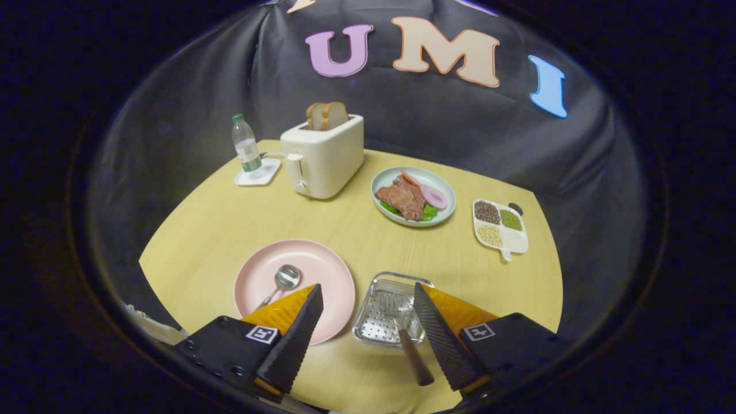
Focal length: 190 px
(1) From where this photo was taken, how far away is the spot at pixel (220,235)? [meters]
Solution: ~0.340 meters.
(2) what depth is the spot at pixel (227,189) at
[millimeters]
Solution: ~453 millimeters.
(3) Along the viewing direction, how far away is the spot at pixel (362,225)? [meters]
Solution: ~0.379 meters.
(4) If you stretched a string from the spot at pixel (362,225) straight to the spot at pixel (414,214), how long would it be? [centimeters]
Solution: ~10.8 centimeters.
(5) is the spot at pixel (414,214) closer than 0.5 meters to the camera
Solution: Yes.
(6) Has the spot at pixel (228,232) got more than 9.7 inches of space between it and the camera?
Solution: Yes.
